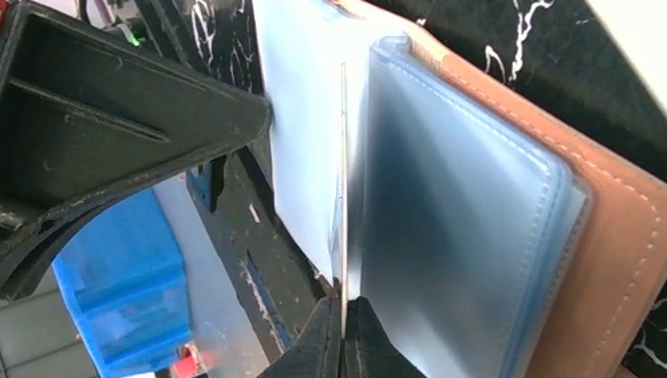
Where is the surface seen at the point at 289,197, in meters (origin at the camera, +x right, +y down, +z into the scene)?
(-0.016, 0.004, 0.220)

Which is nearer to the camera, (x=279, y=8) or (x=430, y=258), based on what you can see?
(x=430, y=258)

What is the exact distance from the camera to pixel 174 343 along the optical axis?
2.288 feet

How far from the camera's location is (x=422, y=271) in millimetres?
141

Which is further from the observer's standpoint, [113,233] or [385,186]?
[113,233]

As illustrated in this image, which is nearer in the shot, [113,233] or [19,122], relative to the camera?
[19,122]

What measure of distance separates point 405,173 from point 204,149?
8.6 centimetres

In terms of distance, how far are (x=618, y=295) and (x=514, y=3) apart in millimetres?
56

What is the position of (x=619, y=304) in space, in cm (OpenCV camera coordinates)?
(5.1, 2.0, 10.0)

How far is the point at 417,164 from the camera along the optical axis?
13.2 centimetres

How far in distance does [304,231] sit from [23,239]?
0.092 m

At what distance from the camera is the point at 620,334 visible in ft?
0.334

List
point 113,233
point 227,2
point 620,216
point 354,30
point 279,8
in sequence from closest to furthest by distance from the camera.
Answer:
point 620,216 → point 354,30 → point 279,8 → point 227,2 → point 113,233

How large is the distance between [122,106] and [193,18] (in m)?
0.116

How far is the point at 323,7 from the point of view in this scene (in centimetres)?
15.0

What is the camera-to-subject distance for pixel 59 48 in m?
0.187

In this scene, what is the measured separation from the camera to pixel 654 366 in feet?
0.332

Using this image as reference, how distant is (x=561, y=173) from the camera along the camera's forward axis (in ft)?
0.314

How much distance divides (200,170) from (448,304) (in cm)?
25.8

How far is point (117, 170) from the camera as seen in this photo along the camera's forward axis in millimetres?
193

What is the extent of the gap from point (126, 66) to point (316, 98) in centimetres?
6.8

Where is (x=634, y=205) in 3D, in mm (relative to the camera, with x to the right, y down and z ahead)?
(48, 3, 90)

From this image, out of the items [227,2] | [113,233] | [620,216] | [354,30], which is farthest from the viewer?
[113,233]
